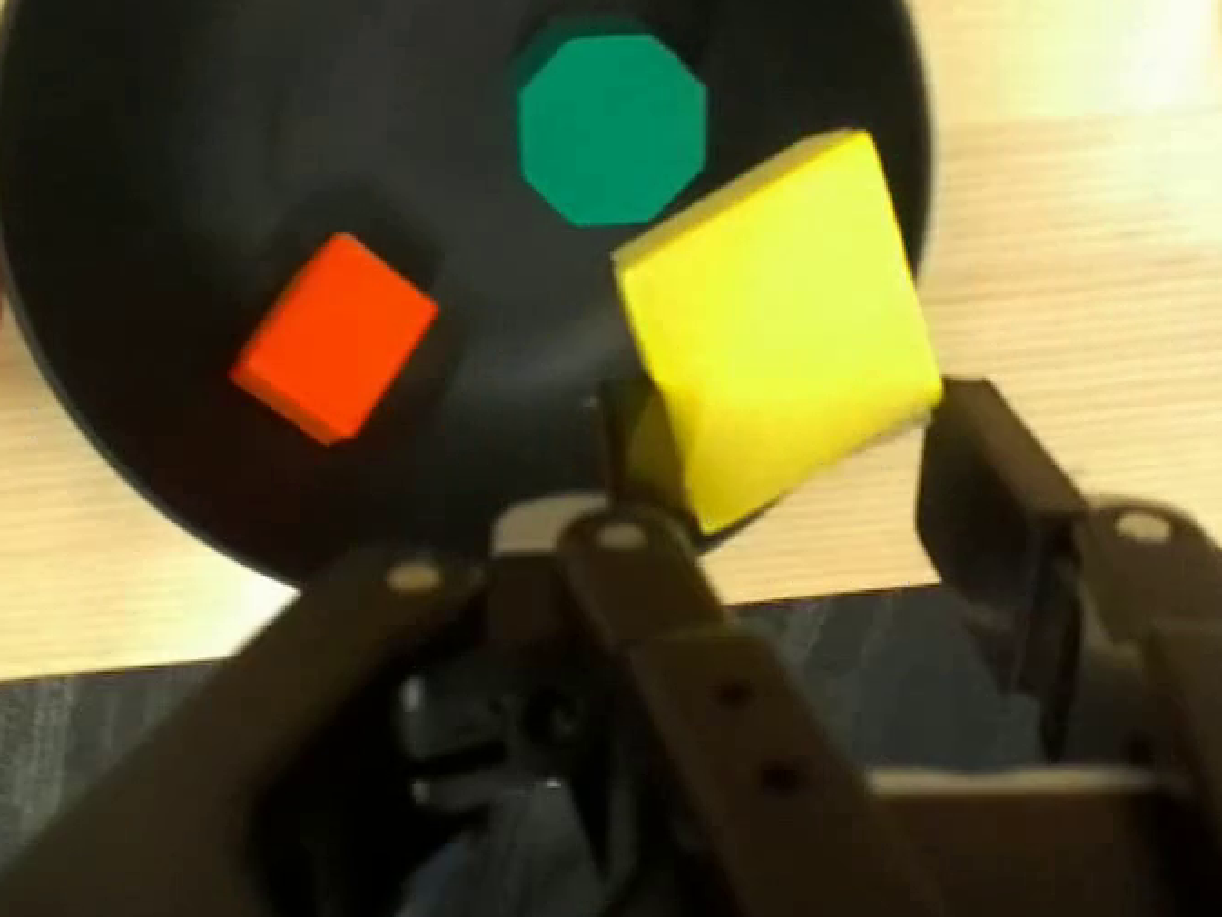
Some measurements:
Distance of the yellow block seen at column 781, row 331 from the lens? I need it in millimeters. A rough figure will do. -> 161
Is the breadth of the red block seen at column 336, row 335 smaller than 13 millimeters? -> No.
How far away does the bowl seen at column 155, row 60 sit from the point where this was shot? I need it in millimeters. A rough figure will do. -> 266
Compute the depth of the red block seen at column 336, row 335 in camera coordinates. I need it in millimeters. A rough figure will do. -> 288
